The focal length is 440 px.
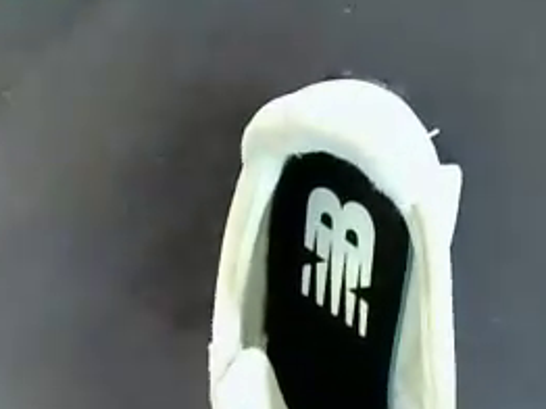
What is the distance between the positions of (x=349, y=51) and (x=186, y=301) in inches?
6.15

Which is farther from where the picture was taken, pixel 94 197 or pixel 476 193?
pixel 94 197

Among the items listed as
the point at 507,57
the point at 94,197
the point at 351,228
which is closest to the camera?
the point at 351,228

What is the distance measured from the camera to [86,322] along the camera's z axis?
0.846 feet

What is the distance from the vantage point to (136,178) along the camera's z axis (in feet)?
0.809

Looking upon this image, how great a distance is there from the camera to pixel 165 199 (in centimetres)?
24.1

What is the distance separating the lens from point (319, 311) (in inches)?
6.98

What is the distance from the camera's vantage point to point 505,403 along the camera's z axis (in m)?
0.193

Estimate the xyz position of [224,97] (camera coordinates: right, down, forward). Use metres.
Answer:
(-0.029, -0.057, 0.233)

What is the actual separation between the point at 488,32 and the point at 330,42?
0.270 feet

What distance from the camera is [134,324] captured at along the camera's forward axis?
24.8 centimetres

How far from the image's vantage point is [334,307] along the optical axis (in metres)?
0.176

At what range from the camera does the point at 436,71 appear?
20.5 centimetres

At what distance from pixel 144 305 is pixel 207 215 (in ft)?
0.214

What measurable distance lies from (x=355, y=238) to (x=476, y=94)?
100 mm

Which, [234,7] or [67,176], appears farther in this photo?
[67,176]

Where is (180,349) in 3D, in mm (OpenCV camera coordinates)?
(-57, 78, 240)
